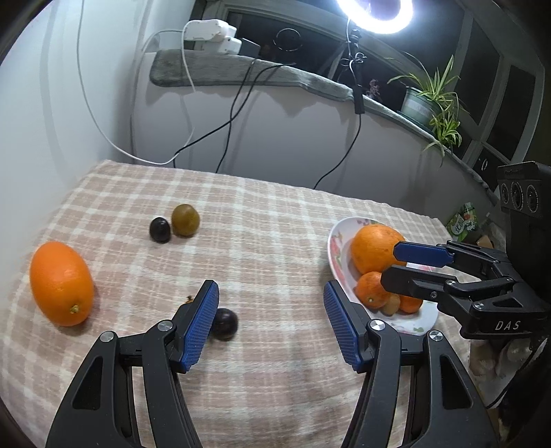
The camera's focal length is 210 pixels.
Can you tell if the grey ledge at 240,70 is more than 70 cm away from the camera? Reply YES or NO. Answer: NO
Does the gap between the lens and the pink checked cloth at 275,214 exceed 40 cm? Reply YES or NO. Answer: NO
how far is the potted plant at 430,100 from the pink checked cloth at 275,214 in real life
Tell me briefly. Answer: It comes to 60.9 cm.
How far is the potted plant at 430,100 from where the picture was taken? Tell me briefly. Answer: Estimated at 41.1 cm.
What's the camera depth reading for the spot at pixel 184,80? Tell me briefly. Answer: I'd estimate 32.7 cm.
Okay, how far behind the dark plum at 226,319 does the spot at pixel 302,264 sit? Tell me briefly. Answer: That's about 8.9 cm.
